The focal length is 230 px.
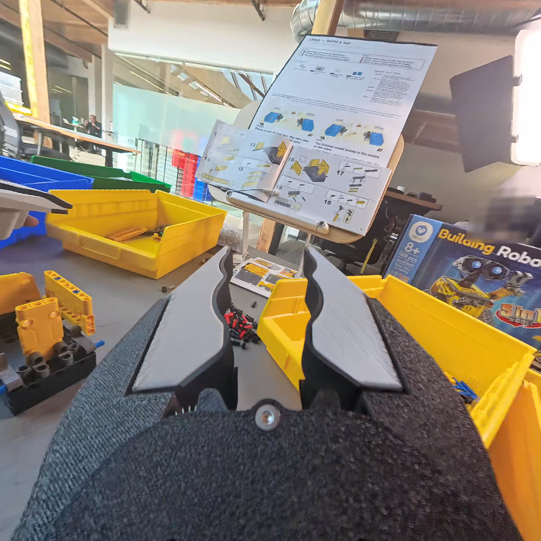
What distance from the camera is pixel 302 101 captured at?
0.458 metres

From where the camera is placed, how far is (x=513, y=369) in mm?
265

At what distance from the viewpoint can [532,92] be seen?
13.66 inches

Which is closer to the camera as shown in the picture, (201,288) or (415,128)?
(201,288)

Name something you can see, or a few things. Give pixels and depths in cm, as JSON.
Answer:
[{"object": "yellow bin", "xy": [439, 330], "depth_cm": 37.4}, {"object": "booklet stand", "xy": [276, 211], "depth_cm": 41.0}, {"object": "model", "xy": [44, 330], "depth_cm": 18.3}]

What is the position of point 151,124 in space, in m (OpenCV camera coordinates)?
(-2.525, -3.112, 4.826)

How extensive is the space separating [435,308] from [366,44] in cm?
56.4

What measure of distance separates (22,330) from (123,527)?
0.688ft

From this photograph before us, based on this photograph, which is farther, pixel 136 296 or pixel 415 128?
pixel 415 128

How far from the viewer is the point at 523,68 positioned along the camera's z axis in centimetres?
32.9

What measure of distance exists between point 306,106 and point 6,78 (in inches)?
232.61

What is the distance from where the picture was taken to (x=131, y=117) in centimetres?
492.0

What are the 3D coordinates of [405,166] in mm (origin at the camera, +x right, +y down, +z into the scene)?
(1967, -1508, 3297)

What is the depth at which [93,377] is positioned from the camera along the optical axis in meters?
0.064

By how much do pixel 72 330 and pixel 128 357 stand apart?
0.203 meters

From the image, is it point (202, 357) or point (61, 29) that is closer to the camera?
point (202, 357)

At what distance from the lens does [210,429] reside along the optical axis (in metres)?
0.049

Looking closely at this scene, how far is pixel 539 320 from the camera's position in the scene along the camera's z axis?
380 millimetres
